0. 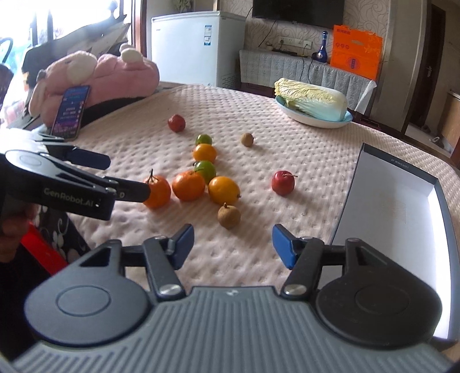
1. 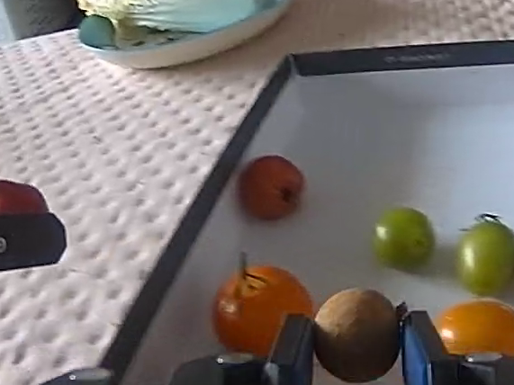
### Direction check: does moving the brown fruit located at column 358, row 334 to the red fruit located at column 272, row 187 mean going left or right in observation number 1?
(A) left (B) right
A

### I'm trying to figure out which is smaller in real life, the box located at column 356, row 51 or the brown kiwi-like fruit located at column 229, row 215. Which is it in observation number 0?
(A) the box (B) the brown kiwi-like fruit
B

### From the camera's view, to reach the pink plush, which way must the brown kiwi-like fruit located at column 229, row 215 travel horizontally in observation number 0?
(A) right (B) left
B

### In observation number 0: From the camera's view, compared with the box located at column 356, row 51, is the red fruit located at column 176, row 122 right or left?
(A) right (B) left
B

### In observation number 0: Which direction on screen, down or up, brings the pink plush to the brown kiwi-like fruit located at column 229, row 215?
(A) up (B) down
B

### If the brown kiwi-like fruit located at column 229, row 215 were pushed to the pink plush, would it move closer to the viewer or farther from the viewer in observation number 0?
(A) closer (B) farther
B

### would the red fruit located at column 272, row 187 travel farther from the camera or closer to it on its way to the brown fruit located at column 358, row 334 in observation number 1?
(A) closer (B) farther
A

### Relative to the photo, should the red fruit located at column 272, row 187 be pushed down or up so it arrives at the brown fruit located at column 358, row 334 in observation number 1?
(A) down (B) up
A

